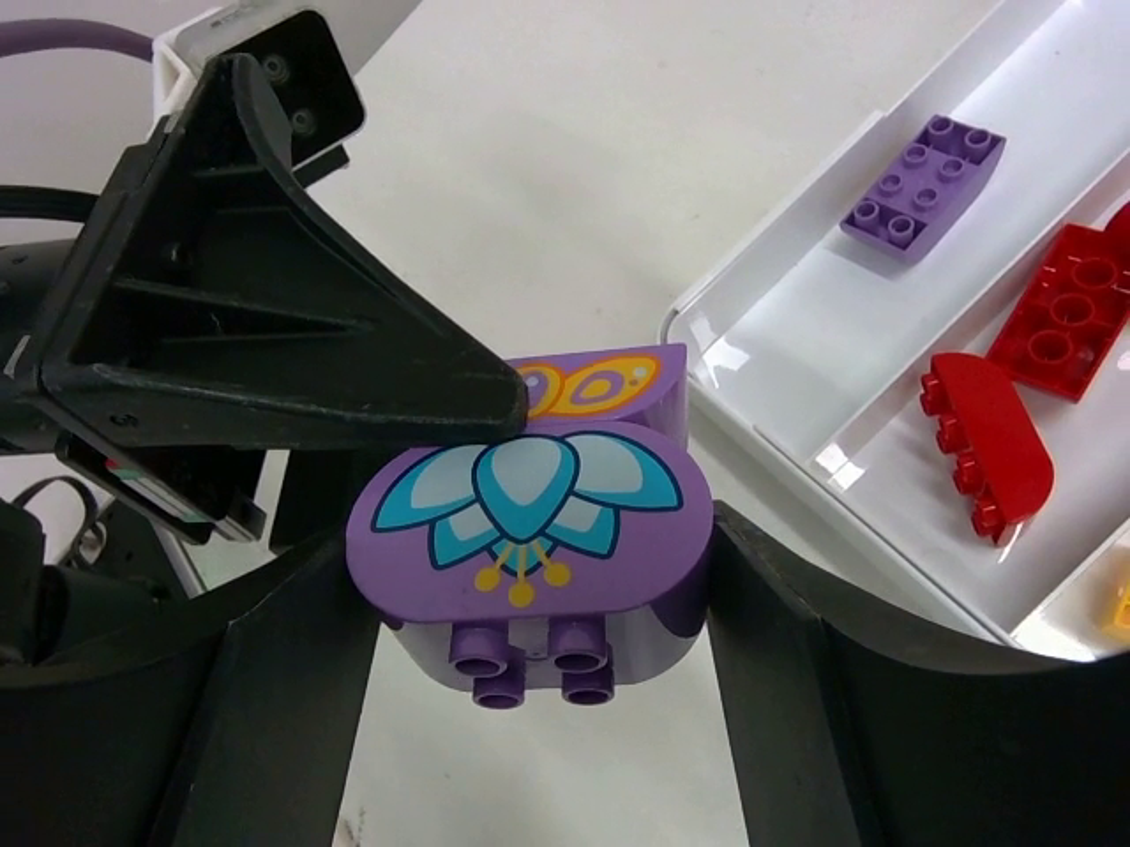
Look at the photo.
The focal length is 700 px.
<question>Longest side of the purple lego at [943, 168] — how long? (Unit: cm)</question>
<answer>Somewhere around 6.4 centimetres.</answer>
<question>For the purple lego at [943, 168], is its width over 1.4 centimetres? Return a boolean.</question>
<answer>true</answer>
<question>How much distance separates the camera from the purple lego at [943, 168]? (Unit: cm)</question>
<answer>Close to 27.7 centimetres.</answer>
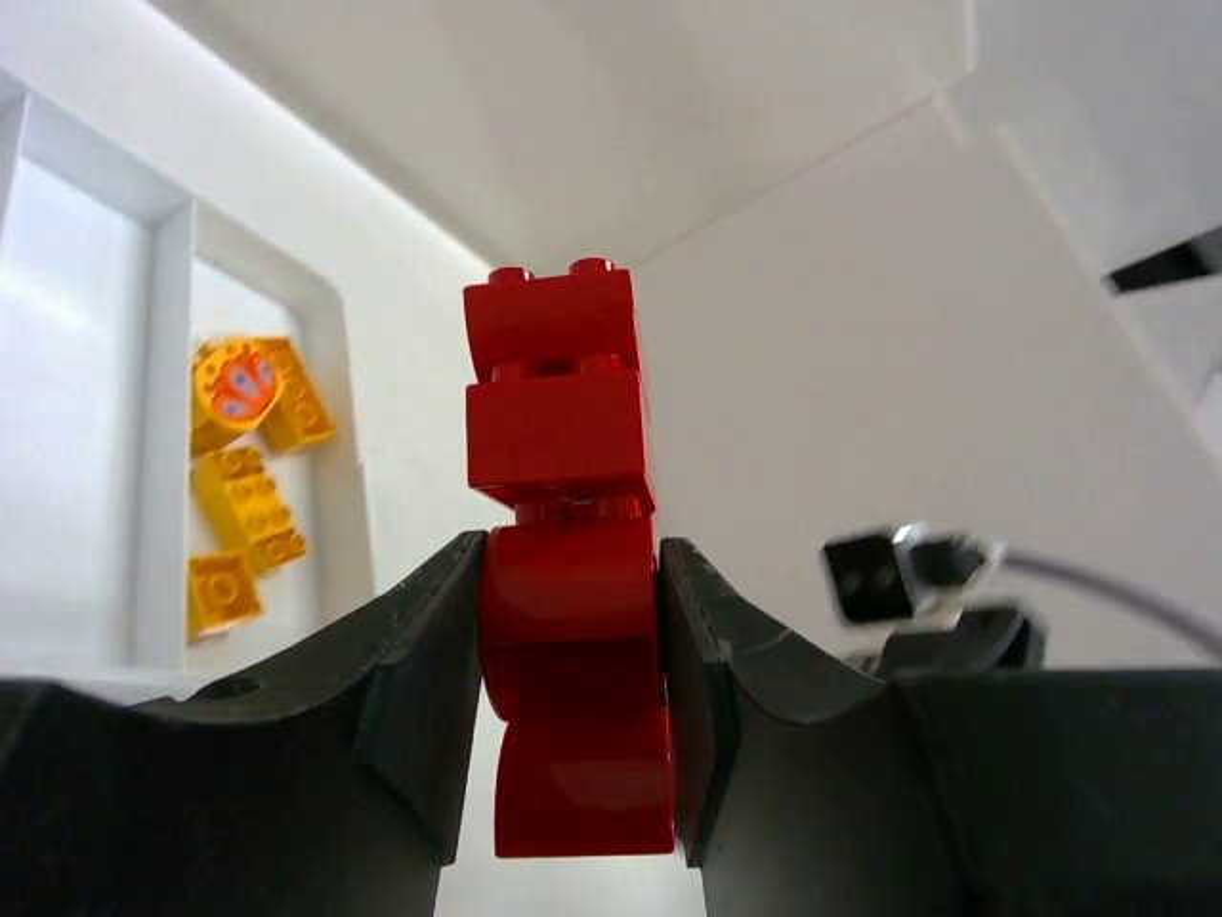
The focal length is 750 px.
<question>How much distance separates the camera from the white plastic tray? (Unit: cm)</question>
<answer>Close to 37.2 centimetres.</answer>
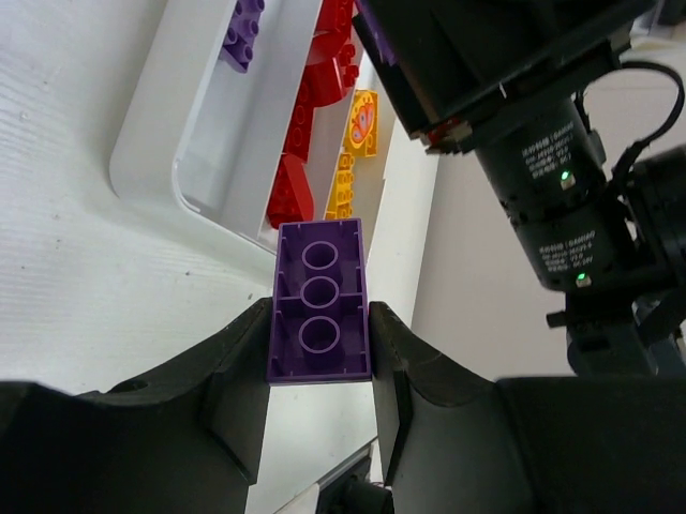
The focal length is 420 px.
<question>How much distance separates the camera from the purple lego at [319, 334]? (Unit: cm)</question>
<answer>Close to 13.8 centimetres.</answer>
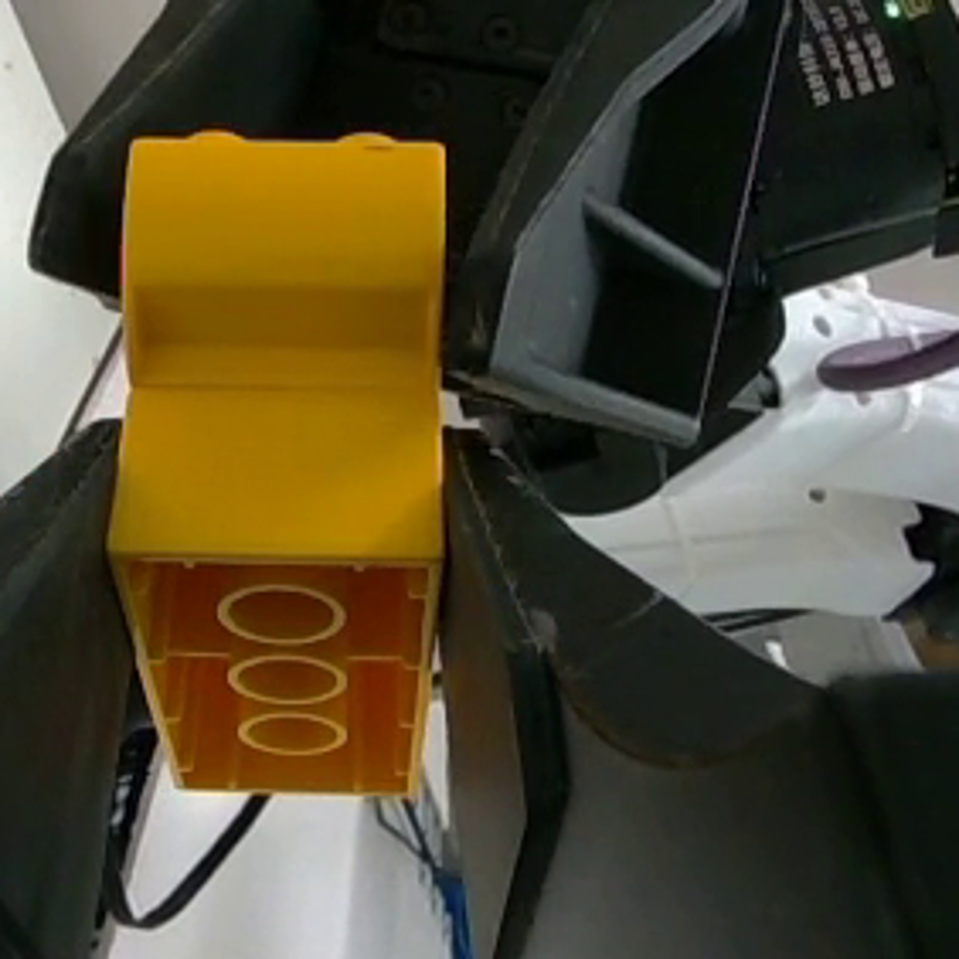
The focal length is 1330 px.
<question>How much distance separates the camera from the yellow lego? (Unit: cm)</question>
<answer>Close to 13.2 centimetres.</answer>
